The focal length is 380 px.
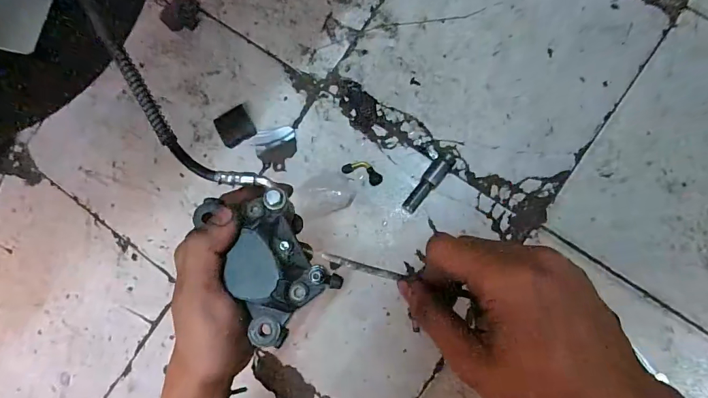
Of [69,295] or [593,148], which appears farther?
[69,295]

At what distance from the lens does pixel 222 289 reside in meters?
0.24

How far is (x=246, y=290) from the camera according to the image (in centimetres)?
24.4

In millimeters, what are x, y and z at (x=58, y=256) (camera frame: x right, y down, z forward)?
(-389, 76, 502)

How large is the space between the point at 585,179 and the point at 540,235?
0.268 ft

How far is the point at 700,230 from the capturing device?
1.372ft

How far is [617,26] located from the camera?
446 millimetres

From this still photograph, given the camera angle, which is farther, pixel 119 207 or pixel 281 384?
pixel 119 207

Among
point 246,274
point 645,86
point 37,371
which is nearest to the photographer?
point 246,274

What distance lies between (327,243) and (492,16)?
0.34 m

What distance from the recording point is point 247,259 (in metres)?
0.25

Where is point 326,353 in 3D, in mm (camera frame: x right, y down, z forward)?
(-32, 181, 447)

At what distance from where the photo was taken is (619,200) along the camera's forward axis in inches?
16.82

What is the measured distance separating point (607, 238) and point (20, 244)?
737 mm

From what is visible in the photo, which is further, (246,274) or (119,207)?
(119,207)

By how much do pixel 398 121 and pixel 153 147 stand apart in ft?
1.05

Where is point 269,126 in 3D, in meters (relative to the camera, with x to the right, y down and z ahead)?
(-0.106, -0.092, 0.482)

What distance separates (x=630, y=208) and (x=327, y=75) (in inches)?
15.11

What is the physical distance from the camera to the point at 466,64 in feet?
1.51

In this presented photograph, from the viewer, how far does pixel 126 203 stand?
0.50 meters

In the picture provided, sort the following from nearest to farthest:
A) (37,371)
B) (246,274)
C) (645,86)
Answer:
(246,274), (645,86), (37,371)

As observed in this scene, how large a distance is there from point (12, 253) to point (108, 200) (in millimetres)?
152

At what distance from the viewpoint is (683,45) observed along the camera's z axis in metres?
0.43
